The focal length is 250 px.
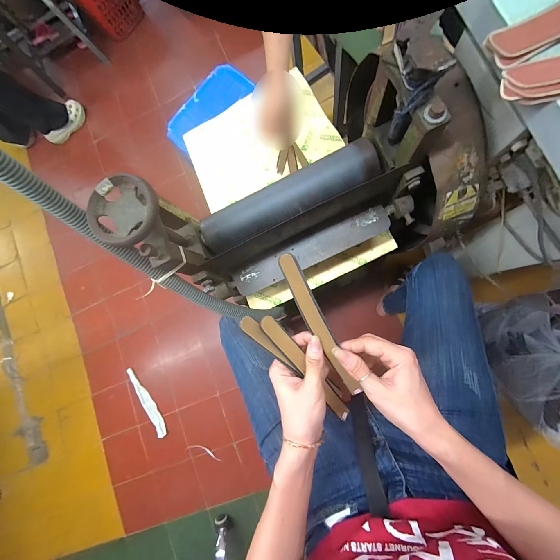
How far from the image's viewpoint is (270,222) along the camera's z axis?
0.409 m

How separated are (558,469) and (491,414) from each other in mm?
886

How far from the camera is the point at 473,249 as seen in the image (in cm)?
66.6

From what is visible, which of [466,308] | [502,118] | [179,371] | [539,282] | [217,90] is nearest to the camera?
[502,118]

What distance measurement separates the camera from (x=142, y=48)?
4.015 ft

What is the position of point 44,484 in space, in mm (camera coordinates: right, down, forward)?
(-1144, 991, 1224)

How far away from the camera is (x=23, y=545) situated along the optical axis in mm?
1246

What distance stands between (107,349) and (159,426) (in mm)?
418

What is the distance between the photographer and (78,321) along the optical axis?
1.198 m

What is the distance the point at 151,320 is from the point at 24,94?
1.168 m

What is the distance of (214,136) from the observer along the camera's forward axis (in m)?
0.645

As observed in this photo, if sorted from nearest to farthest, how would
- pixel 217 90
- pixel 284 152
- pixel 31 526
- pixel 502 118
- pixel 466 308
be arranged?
pixel 502 118 → pixel 466 308 → pixel 284 152 → pixel 217 90 → pixel 31 526

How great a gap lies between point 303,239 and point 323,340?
226mm

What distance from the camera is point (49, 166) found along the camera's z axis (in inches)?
49.21

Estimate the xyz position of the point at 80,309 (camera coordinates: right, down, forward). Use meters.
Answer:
(-0.961, 0.141, 1.218)

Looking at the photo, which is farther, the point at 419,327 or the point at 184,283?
the point at 419,327

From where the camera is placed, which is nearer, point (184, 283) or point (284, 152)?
point (184, 283)

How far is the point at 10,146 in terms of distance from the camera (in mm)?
1181

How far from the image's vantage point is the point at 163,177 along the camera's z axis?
1.354m

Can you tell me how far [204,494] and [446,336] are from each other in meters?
1.144

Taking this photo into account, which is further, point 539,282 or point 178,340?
point 178,340

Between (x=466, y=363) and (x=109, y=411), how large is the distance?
1357 mm

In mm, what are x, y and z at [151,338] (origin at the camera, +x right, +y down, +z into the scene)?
(-581, 266, 1143)
